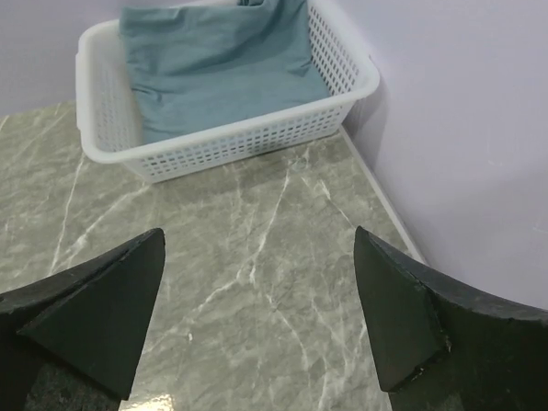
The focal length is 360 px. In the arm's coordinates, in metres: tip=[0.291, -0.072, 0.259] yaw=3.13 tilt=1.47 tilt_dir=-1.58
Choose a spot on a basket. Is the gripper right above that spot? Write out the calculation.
Basket: pixel (108, 117)
Going straight down, the gripper lands at: (283, 355)
Offset right in the image: about -0.211 m
Offset up in the image: about 0.264 m
Image right, in the arm's axes = (cos(yaw), sin(yaw)) = (cos(3.13), sin(3.13)) = (-1.000, 0.012)
Image up, in the arm's axes = (-sin(yaw), cos(yaw)) = (-0.012, -1.000)
Move = offset right * image right + offset up * image up = -0.211 * (-1.000, 0.012) + 0.264 * (-0.012, -1.000) = (0.208, -0.267) m
Goal = tip + move = (0.291, -0.072) + (0.208, -0.267) = (0.499, -0.339) m
Length of the move = sqrt(0.208^2 + (-0.267)^2) = 0.338 m
Lined up (within 0.02 m)? 0.338 >= 0.02, so no
